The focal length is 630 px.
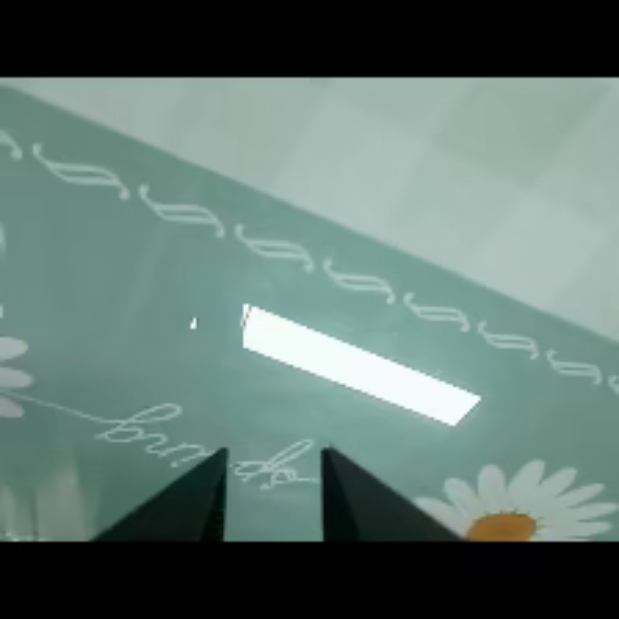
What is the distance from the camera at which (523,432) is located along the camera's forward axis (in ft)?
1.030

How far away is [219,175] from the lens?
0.219 metres

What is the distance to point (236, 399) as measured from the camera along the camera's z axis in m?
0.292

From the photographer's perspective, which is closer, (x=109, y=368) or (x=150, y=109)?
(x=150, y=109)

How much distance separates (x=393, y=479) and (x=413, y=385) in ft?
0.228

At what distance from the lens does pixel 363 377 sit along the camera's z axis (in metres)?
0.286

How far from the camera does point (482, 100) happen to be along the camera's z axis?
206 mm

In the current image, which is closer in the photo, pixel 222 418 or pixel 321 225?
pixel 321 225

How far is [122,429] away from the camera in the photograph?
0.992ft

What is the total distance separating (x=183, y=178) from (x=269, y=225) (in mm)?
35

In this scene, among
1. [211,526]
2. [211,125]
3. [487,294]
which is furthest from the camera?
[487,294]

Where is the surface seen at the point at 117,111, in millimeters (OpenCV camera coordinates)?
(-48, -75, 203)

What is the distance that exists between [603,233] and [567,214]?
0.018 m

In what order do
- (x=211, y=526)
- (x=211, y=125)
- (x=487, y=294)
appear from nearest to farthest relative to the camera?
(x=211, y=526) < (x=211, y=125) < (x=487, y=294)

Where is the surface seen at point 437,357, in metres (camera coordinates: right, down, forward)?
(0.075, 0.006, 0.279)

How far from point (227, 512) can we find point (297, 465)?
56 mm

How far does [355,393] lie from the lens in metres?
0.292

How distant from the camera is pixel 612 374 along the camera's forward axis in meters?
0.290

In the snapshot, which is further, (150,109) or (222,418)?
(222,418)

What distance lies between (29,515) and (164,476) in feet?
0.268

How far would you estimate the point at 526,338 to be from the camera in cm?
27.4

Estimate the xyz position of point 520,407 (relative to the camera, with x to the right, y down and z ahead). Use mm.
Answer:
(120, 30, 302)

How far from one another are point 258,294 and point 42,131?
0.097 meters
